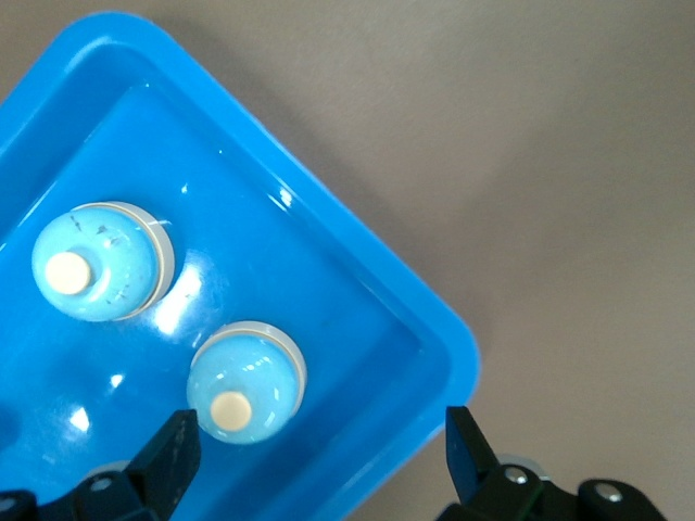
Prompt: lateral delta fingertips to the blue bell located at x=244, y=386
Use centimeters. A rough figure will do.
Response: left 4

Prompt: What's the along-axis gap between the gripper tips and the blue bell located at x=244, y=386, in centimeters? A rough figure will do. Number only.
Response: 4

